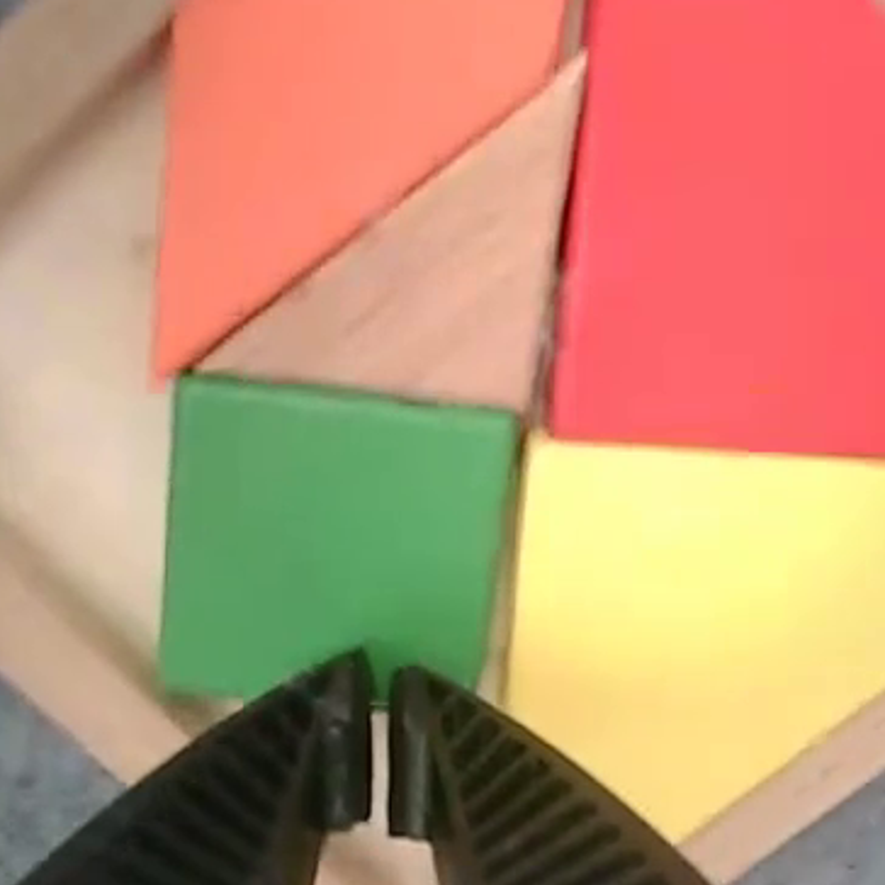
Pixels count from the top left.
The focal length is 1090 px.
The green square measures 1.4 inches across.
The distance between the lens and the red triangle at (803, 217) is 4.3 inches.
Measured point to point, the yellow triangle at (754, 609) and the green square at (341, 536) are 1.8 inches apart.
